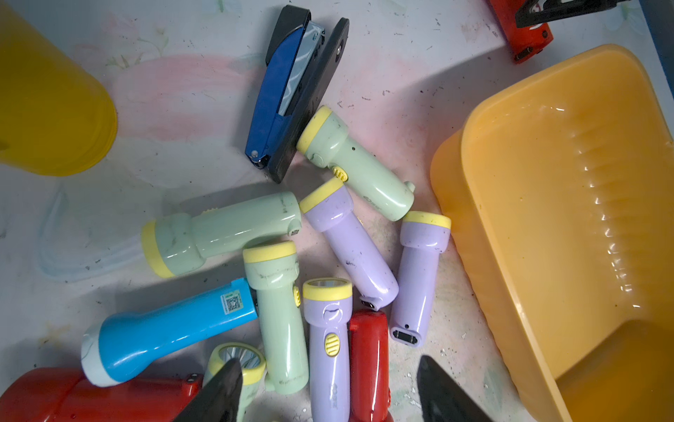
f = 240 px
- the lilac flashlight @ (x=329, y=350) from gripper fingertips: 11.6 centimetres
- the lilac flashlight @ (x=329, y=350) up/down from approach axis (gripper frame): down by 9.1 centimetres
